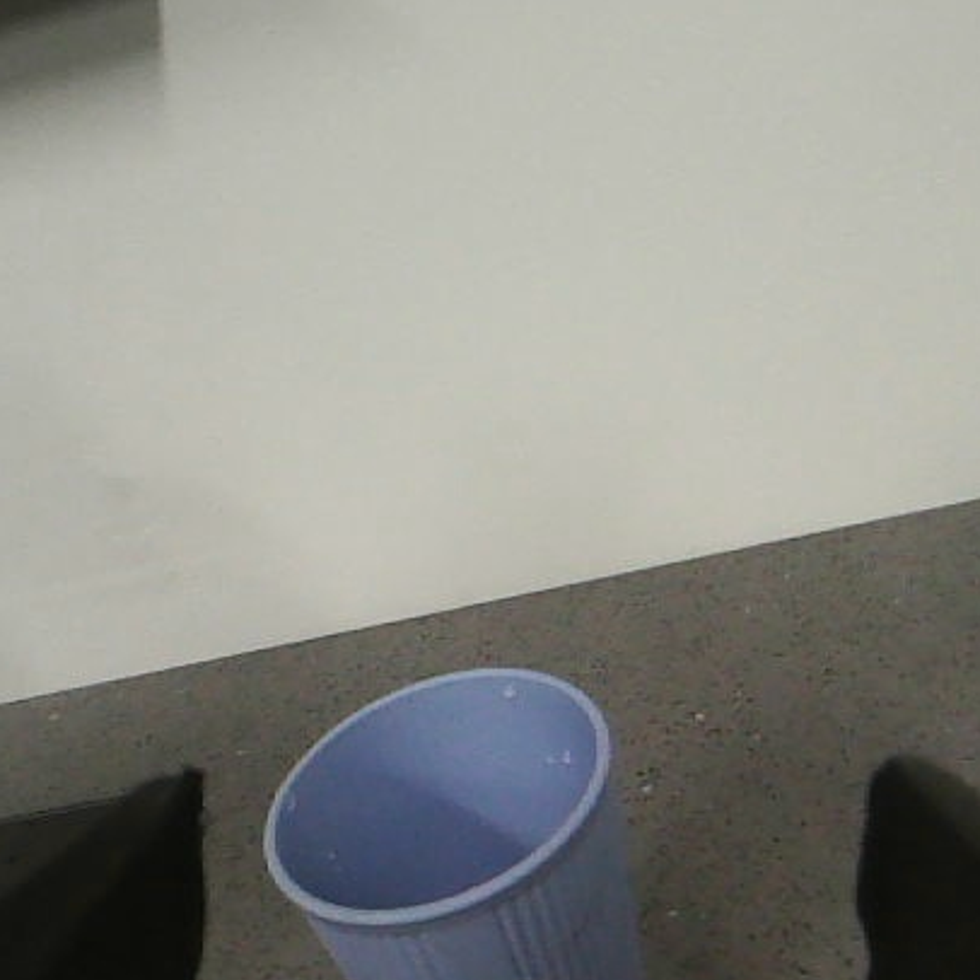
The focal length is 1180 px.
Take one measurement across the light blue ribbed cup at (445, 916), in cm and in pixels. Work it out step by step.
True size ~ 7.2 cm
Edges: (319, 935), (627, 890)
Size in pixels = sqrt((627 - 319)**2 + (935 - 890)**2) = 311 px
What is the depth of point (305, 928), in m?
0.414
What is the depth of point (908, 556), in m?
0.518
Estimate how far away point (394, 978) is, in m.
0.259
